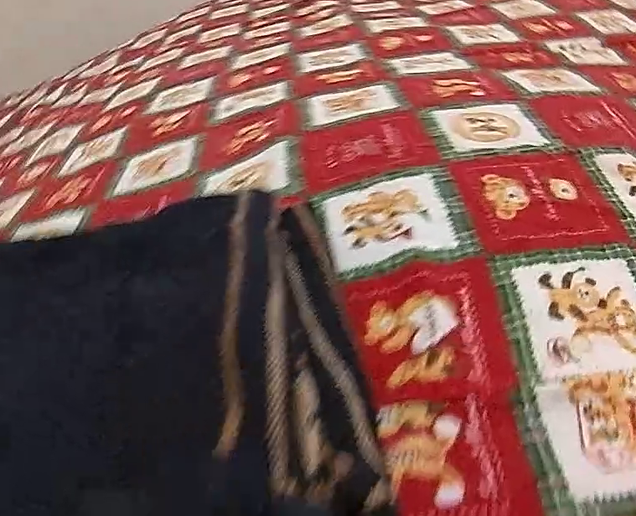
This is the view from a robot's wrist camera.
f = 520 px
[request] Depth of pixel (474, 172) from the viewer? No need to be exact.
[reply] Around 32 centimeters.
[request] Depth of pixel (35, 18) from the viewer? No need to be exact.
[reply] Around 153 centimeters.
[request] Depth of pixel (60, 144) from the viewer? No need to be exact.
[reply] Around 61 centimeters.
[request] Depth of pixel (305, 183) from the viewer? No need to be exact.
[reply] Around 36 centimeters.
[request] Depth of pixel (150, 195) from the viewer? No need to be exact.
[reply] Around 42 centimeters.
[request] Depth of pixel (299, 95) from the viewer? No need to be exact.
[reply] Around 50 centimeters.
